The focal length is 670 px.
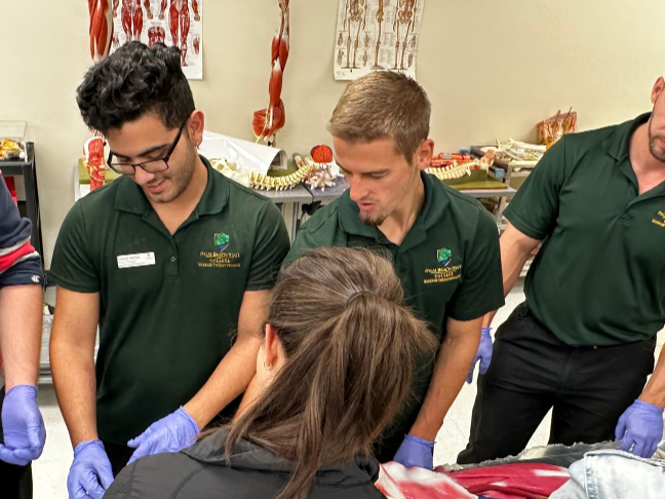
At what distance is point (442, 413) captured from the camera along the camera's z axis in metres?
1.68

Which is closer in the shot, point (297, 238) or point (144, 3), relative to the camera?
point (297, 238)

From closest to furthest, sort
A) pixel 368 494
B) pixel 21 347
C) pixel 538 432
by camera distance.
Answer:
pixel 368 494 < pixel 21 347 < pixel 538 432

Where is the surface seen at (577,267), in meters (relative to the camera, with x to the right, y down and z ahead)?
(0.70, 0.05, 1.98)

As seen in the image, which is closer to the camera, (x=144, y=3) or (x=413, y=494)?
(x=413, y=494)

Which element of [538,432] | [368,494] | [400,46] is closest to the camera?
[368,494]

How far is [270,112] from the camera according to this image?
11.8ft

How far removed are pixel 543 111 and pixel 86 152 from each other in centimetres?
269

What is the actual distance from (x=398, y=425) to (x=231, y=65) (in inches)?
96.6

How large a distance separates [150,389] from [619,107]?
372 centimetres

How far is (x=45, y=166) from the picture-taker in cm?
349

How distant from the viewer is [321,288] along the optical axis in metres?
0.89

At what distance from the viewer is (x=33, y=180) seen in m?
3.17

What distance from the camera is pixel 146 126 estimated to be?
1.32 m

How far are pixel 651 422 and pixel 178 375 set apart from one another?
4.18 feet

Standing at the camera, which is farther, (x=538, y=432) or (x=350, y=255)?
(x=538, y=432)

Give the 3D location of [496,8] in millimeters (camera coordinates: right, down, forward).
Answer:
(898, -1331, 3866)

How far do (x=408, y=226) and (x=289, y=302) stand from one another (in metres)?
0.70

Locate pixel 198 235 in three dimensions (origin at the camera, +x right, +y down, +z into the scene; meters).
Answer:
(-0.30, -0.03, 1.48)

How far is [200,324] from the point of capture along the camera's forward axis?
153 centimetres

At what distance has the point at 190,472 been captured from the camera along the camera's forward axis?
831mm

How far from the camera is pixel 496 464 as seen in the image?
1646mm

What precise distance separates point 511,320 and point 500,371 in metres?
0.16
